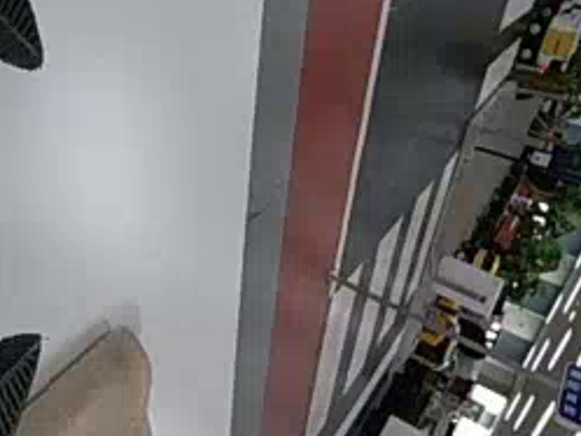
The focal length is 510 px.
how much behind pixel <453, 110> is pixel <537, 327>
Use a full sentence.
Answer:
Behind pixel <453, 110>, at a greater camera distance, sits pixel <537, 327>, by 7.49 m.
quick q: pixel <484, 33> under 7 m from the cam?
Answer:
yes
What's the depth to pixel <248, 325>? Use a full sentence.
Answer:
The depth at pixel <248, 325> is 2.78 m.
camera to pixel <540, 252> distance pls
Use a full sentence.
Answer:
The camera sees pixel <540, 252> at a depth of 10.91 m.
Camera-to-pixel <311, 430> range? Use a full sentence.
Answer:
The camera's distance to pixel <311, 430> comes out to 5.19 m.
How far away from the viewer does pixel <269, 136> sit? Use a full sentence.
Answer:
Pixel <269, 136> appears at a camera distance of 2.20 m.
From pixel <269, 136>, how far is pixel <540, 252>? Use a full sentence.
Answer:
Between pixel <269, 136> and pixel <540, 252>, the distance is 10.20 m.
